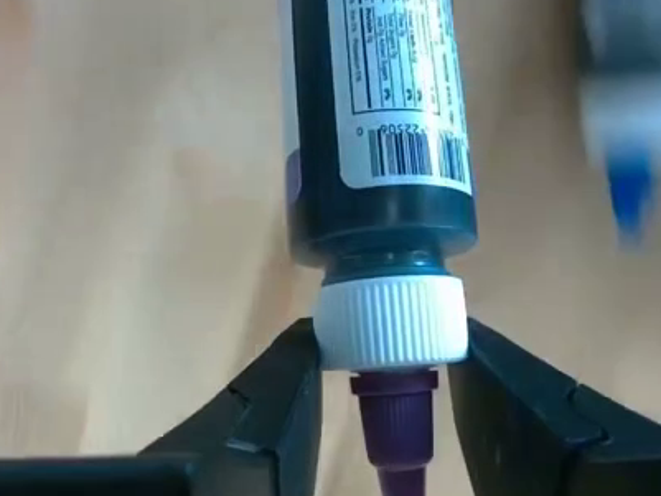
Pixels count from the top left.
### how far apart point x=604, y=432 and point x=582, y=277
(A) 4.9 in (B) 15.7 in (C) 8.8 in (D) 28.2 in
A

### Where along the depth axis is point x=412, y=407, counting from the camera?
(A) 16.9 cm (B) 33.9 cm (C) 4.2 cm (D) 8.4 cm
D

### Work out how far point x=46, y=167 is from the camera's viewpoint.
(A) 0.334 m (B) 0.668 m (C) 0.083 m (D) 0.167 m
D

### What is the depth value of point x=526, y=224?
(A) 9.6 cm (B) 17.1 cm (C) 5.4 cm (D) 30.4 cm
B

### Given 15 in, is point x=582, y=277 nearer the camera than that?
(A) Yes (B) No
A

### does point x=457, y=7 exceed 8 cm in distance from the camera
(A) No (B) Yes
B

